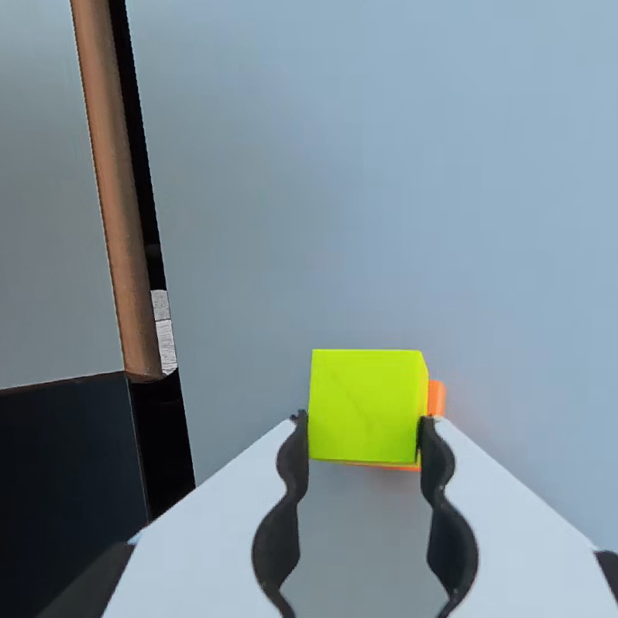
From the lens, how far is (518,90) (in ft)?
0.757

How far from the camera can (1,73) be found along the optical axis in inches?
10.80

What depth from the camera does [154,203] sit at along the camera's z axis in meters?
0.266

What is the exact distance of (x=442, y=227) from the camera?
0.743ft

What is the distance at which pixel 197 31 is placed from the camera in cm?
26.0

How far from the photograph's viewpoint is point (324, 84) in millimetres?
246

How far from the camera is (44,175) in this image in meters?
0.263

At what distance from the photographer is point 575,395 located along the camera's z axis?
0.669ft
